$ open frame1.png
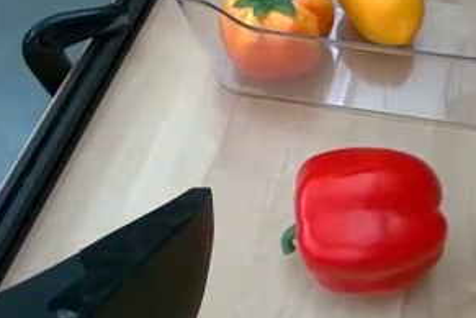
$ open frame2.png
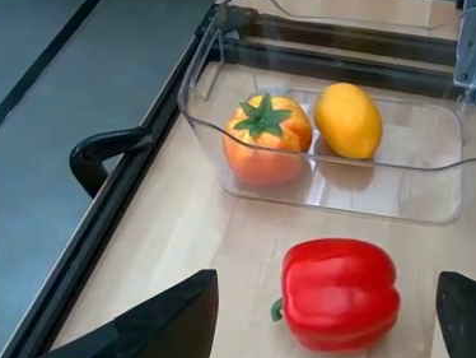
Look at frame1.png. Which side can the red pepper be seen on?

right

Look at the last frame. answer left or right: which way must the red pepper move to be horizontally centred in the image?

left

